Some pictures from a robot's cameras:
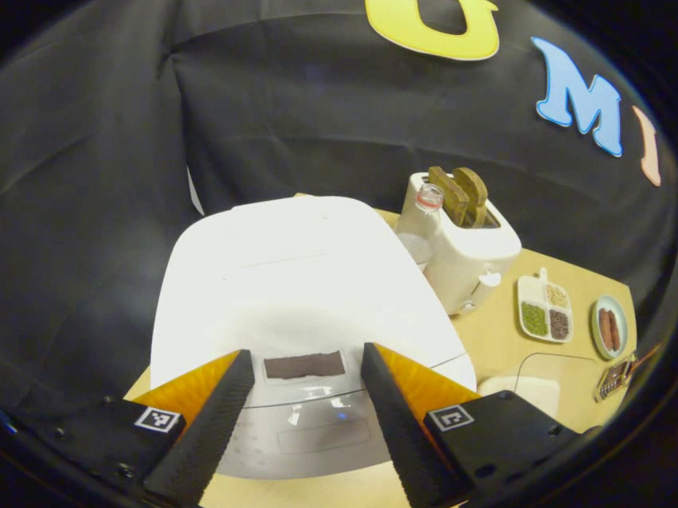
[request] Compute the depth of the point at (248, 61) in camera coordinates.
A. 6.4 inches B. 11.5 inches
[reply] B
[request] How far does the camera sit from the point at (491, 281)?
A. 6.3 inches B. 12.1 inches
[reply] B
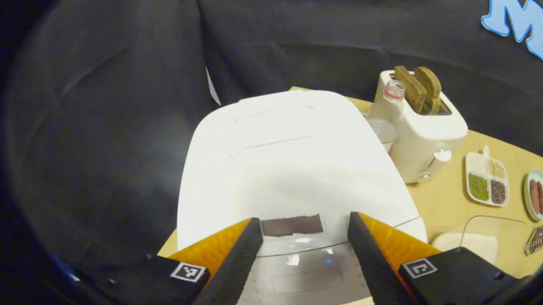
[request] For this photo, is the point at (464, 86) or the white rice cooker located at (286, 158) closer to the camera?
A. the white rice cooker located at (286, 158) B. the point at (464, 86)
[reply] A
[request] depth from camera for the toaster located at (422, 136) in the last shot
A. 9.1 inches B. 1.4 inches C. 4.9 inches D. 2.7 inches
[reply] A
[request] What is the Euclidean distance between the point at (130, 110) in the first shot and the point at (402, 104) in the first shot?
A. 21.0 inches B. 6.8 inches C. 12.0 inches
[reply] A
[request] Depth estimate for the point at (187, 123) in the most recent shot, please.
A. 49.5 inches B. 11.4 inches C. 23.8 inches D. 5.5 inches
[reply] C
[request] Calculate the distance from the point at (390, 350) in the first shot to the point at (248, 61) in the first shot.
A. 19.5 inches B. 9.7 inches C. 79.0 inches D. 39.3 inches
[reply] A
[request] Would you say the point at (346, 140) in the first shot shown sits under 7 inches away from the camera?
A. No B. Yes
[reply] A
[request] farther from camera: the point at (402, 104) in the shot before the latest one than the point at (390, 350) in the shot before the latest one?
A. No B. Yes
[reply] B
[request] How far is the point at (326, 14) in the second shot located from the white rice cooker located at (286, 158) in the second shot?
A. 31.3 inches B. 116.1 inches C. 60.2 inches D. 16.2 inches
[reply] D
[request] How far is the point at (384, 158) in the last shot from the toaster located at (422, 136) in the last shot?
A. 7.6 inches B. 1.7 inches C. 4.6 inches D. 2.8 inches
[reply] C
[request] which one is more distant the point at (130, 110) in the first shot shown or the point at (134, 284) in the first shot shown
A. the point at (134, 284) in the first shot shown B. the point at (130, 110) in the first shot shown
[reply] A
